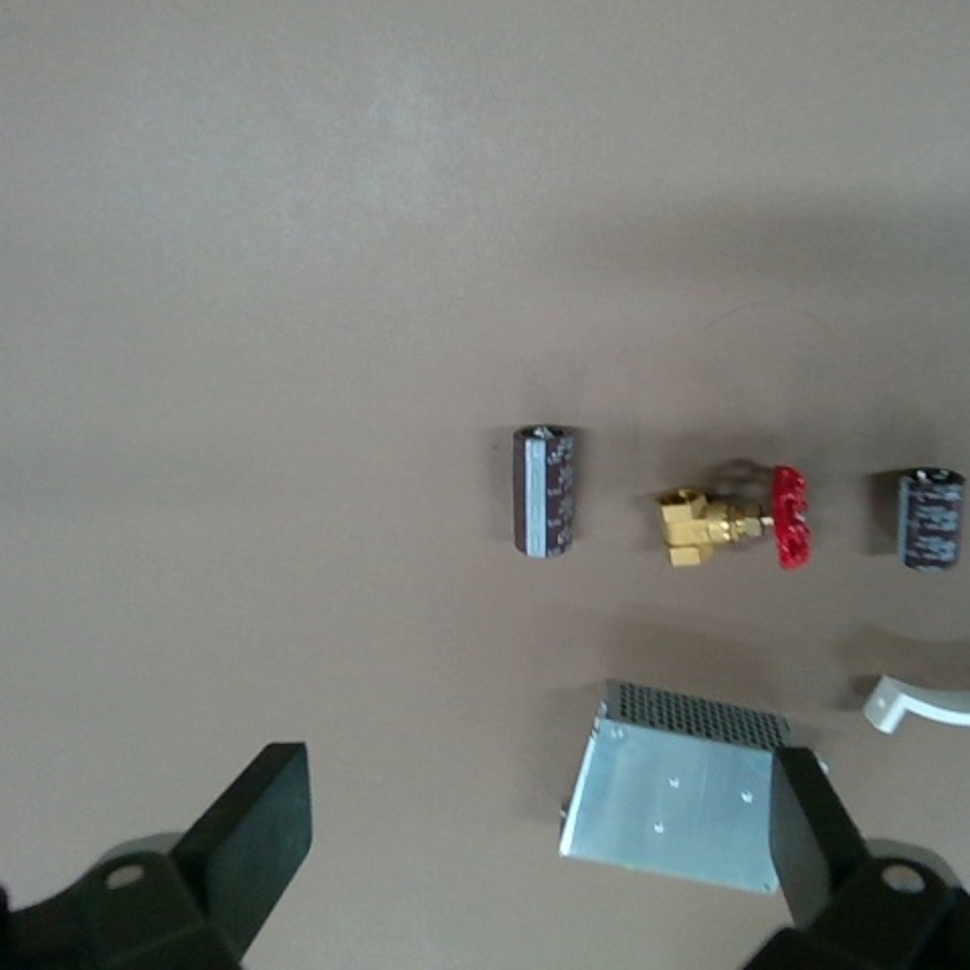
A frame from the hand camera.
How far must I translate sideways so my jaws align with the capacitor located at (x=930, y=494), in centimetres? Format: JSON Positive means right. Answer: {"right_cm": 17.8}
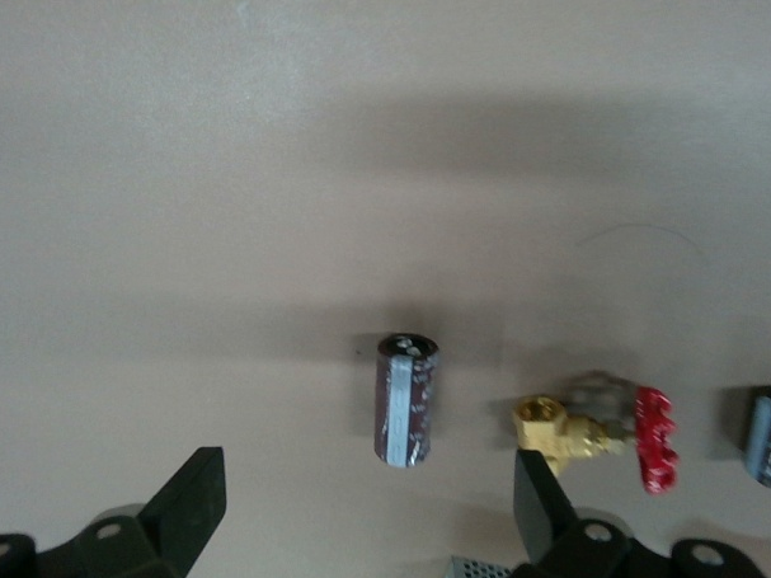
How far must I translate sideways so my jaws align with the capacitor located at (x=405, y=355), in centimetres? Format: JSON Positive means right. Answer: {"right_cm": 1.3}
